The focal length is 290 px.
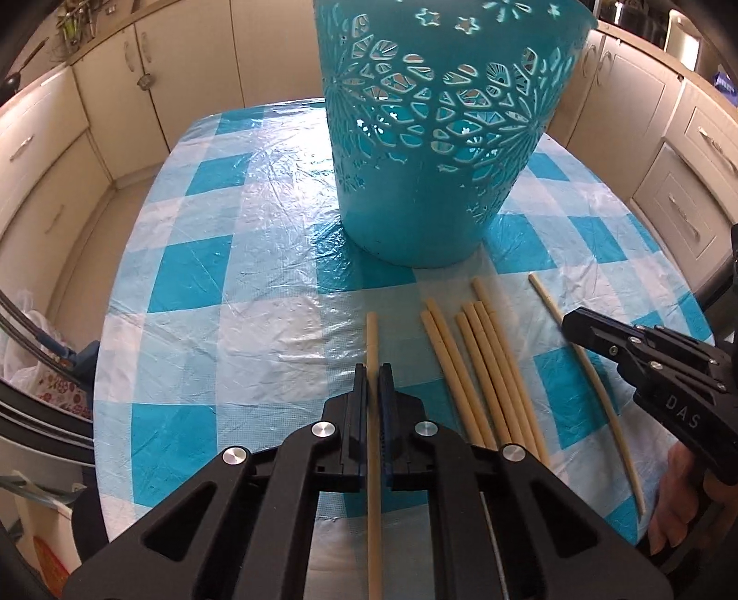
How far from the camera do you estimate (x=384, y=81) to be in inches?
3.04

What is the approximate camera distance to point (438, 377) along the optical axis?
0.429 feet

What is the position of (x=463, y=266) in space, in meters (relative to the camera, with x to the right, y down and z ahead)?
(0.058, -0.021, 0.169)

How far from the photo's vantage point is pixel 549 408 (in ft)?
0.397

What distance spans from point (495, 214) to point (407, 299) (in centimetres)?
7.0

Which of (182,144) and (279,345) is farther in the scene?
(182,144)

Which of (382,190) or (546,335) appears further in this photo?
(546,335)

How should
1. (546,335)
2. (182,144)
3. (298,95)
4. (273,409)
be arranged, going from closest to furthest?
(273,409)
(546,335)
(182,144)
(298,95)

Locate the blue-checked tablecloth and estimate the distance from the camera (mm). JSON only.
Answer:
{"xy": [198, 277], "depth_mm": 154}

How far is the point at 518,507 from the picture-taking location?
45 mm

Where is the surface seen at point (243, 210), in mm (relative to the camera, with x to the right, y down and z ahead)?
(-91, -65, 186)

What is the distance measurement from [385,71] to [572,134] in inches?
41.17

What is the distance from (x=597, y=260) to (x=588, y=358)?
4.04 inches

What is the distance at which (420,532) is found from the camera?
0.296 feet

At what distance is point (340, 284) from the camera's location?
0.157 metres

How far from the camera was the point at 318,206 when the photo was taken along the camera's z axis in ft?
0.626

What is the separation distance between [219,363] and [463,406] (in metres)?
0.120

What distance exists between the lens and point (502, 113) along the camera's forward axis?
0.077 metres

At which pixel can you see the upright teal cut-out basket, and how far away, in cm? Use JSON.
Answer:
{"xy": [430, 152], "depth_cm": 9.7}
